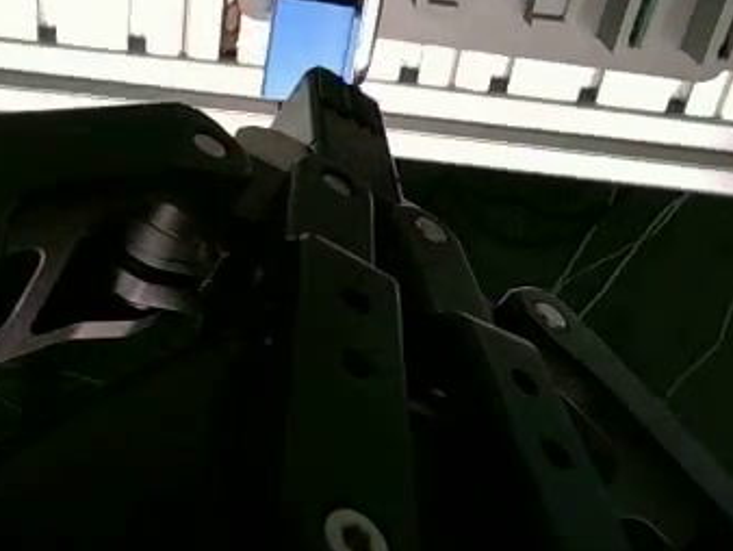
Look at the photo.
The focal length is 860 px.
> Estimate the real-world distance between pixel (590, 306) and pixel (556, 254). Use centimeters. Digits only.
13.0
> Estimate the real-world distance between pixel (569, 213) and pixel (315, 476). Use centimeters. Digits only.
139.2
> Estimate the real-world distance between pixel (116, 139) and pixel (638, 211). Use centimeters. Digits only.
140.8
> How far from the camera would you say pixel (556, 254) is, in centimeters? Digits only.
146.5
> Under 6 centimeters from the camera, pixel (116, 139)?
no
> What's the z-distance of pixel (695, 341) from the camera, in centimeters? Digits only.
159.8
